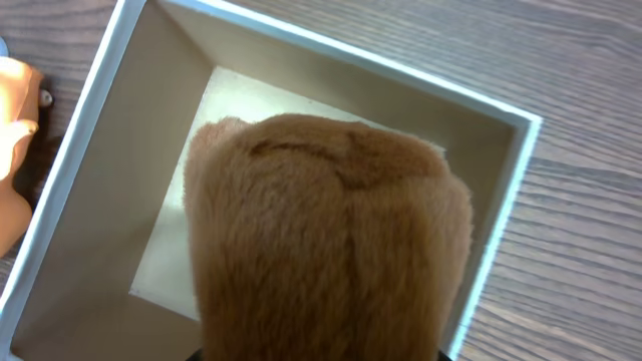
Between the point at <614, 90> and the point at <131, 31>, the nearer to the camera turns out to be the point at <131, 31>.
Given the point at <164, 262> and the point at <238, 23>, the farther one from the lens is the point at <164, 262>.
Of the two, the point at <399, 202> and the point at <640, 113>, the one nearest the camera is the point at <399, 202>.
The distance between the lens and the point at <494, 60> is 235mm.
